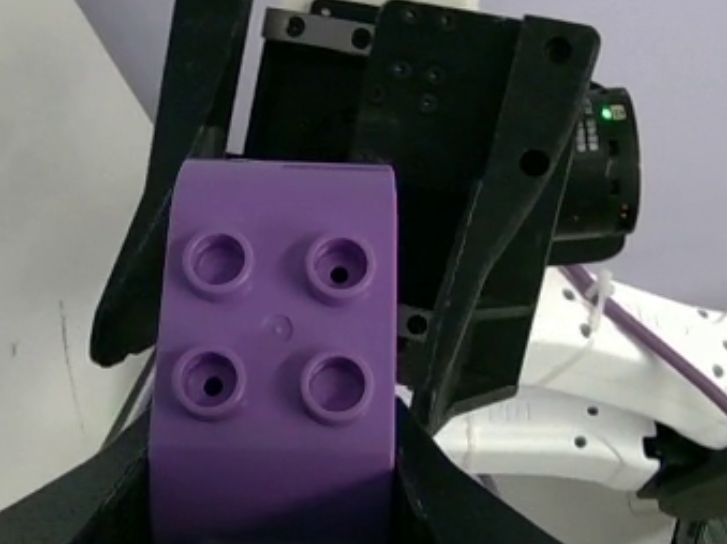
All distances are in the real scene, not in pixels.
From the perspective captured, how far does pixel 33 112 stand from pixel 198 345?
0.52 meters

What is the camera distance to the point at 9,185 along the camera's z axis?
0.53 metres

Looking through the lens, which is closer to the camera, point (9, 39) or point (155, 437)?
point (155, 437)

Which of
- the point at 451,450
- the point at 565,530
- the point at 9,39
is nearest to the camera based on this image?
the point at 451,450

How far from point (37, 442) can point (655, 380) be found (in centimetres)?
35.4

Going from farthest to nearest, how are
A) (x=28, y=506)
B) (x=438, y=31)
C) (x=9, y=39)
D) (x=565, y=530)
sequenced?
(x=565, y=530)
(x=9, y=39)
(x=438, y=31)
(x=28, y=506)

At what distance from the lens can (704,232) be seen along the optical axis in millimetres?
733

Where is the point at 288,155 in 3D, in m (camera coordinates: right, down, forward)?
(-0.023, -0.035, 0.251)

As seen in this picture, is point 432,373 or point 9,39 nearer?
point 432,373

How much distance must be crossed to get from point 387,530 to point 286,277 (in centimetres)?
3.6

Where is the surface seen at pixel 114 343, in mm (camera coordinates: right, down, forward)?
(-53, 15, 177)

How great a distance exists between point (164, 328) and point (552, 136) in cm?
13.2

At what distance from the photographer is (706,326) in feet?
1.47

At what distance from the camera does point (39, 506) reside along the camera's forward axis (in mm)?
90

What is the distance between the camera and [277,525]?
0.11m

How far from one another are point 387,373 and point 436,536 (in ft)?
0.10

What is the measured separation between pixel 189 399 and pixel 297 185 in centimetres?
3.4

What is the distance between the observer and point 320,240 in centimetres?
11.3

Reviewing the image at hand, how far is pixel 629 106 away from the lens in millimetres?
312

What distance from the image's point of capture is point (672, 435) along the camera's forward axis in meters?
0.49

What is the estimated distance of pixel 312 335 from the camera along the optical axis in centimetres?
11.1

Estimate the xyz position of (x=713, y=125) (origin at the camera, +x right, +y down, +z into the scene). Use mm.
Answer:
(271, -114, 672)

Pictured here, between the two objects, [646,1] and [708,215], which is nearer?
[646,1]
